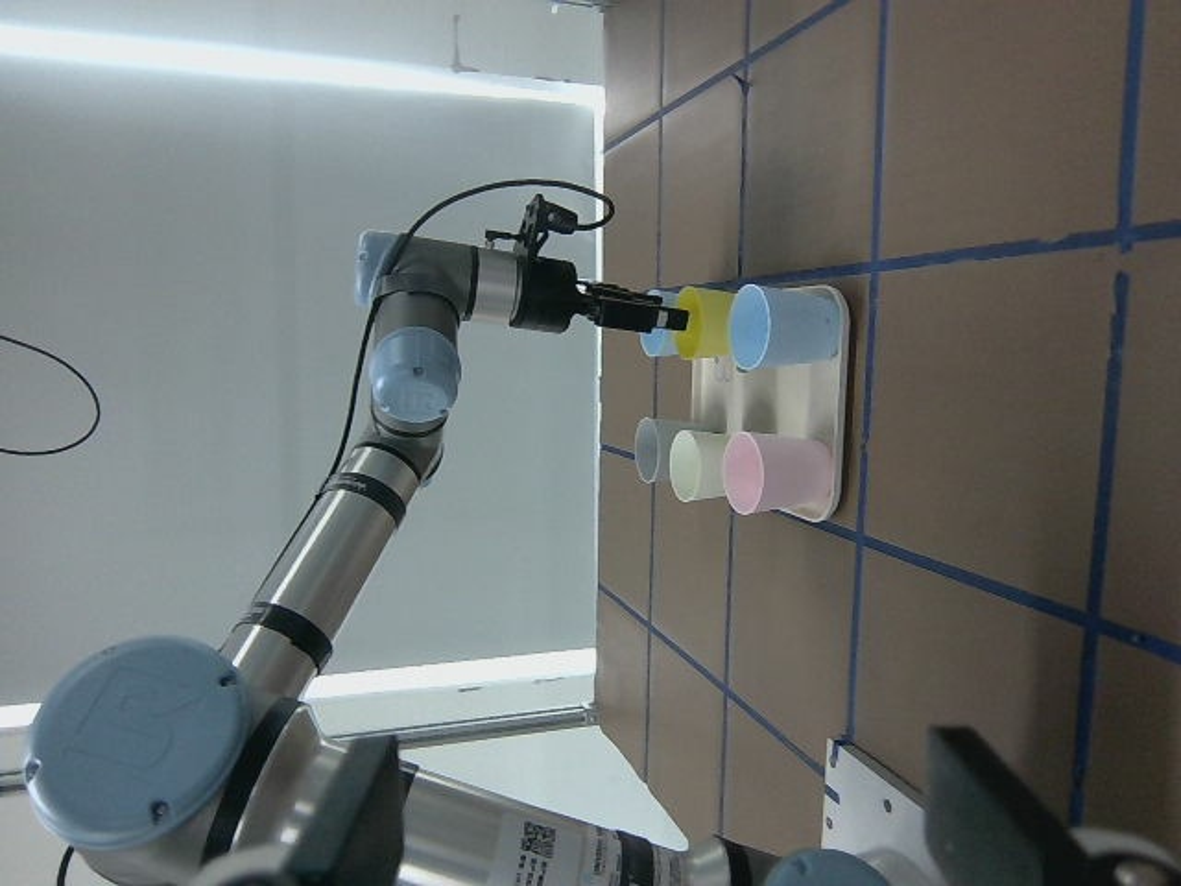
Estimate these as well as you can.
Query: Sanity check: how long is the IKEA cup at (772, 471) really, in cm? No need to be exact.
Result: 10
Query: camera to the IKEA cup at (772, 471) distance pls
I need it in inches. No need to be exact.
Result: 30
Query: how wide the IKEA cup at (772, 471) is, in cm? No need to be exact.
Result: 6
